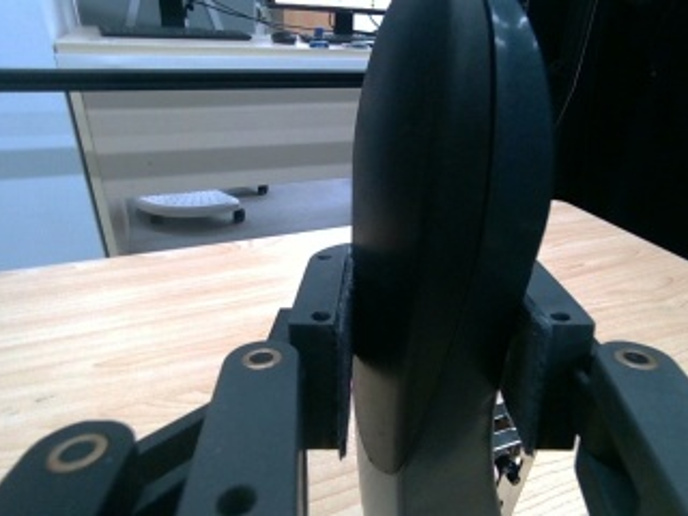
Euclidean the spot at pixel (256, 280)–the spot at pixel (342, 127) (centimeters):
114.1
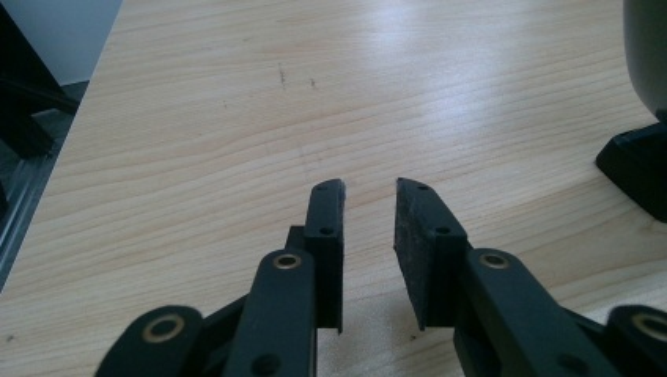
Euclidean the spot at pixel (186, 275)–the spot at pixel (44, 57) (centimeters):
149.7
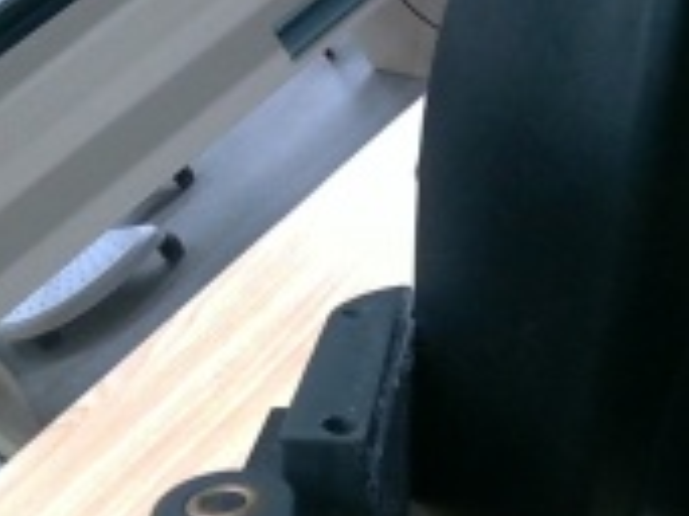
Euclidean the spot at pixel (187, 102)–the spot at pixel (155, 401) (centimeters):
107.2
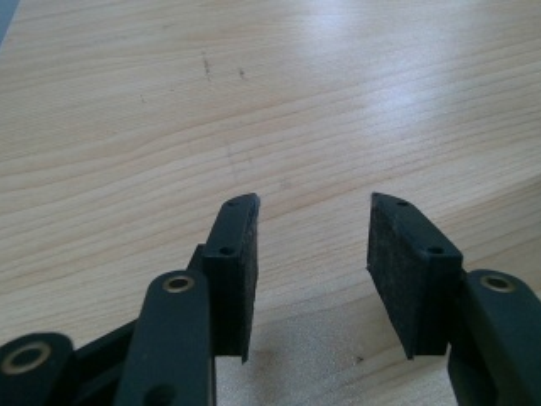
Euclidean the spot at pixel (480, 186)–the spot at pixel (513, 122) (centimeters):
5.1
